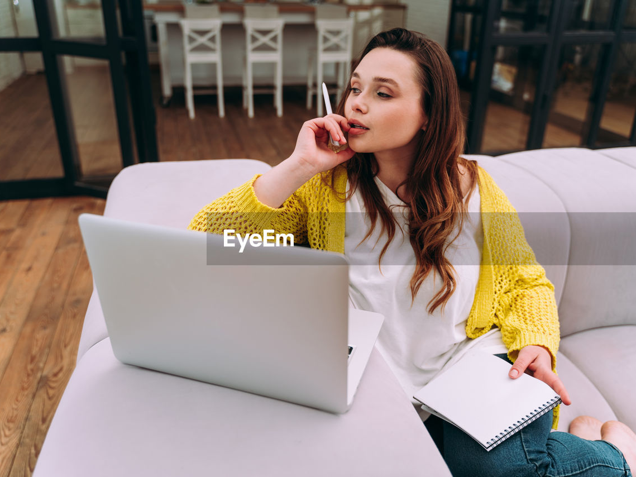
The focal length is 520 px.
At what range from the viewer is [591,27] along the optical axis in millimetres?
3223

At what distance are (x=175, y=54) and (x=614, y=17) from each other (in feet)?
12.1

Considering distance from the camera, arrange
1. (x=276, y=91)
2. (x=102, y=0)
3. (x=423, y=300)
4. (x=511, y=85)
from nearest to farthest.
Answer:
(x=423, y=300) → (x=102, y=0) → (x=511, y=85) → (x=276, y=91)

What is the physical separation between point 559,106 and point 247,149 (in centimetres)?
215

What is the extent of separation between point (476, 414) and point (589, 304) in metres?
0.75

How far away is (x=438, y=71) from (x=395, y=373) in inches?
24.9

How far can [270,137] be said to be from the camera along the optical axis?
13.3ft

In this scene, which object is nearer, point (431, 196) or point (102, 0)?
point (431, 196)

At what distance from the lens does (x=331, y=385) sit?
0.71 meters

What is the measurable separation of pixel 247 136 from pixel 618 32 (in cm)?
260

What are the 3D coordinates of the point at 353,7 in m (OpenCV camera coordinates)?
(0.35, -2.29, 5.19)

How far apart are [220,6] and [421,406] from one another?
441 cm

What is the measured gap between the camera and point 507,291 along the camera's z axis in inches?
45.8

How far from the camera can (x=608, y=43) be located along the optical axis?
10.8ft

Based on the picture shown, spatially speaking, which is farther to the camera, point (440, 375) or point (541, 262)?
point (541, 262)

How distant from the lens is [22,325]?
1934 millimetres

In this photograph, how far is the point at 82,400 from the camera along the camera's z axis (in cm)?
79

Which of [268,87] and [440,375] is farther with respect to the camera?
[268,87]

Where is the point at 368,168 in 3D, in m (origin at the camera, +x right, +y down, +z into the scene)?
(0.11, -0.15, 1.14)

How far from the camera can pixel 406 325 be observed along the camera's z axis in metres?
1.11

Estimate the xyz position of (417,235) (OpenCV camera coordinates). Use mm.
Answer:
(208, -6, 1096)

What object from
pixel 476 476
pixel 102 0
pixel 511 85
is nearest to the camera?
pixel 476 476

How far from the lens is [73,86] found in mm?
2831
